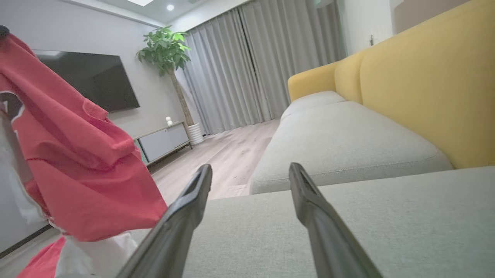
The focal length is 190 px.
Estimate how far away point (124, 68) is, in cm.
253.0
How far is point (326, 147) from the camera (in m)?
0.628
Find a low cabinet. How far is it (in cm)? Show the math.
Location: (163, 141)
Endpoints: (158, 130), (168, 154)
Size in the image = sqrt((168 - 158)^2 + (154 - 130)^2) = 26 px
Real size: about 35.4 cm
Depth = focal length * real size / size in the image = 190 * 35.4 / 26 = 258.7 cm
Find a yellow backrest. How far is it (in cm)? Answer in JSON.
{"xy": [425, 84], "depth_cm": 55.6}
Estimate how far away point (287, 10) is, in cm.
301.4
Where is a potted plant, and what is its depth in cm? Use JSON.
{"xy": [166, 50], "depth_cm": 295.3}
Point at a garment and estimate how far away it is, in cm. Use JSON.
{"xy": [77, 162], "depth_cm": 20.8}
